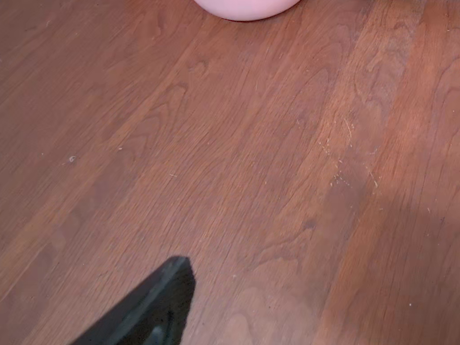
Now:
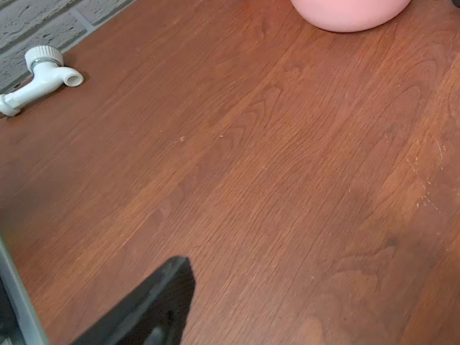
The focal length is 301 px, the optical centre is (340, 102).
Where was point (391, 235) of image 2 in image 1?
[308, 218]
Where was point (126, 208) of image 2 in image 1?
[7, 250]
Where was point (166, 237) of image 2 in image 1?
[63, 271]
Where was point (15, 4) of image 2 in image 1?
out of view
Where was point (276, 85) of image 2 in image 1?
[178, 85]
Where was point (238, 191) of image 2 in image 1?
[146, 204]
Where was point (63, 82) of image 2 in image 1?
out of view
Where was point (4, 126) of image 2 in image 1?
out of view
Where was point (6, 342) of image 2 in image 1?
out of view
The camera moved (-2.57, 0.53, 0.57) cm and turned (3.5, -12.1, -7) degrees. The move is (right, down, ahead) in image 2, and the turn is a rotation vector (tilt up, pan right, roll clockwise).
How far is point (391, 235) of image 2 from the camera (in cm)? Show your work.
Match in image 1: (308, 218)
Lens distortion: small, but non-square pixels can throw off triangulation
Depth by eye ≈ 23.4 cm
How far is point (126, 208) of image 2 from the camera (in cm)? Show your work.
Match in image 1: (7, 250)
Lens distortion: small, but non-square pixels can throw off triangulation
Depth by eye ≈ 29.3 cm
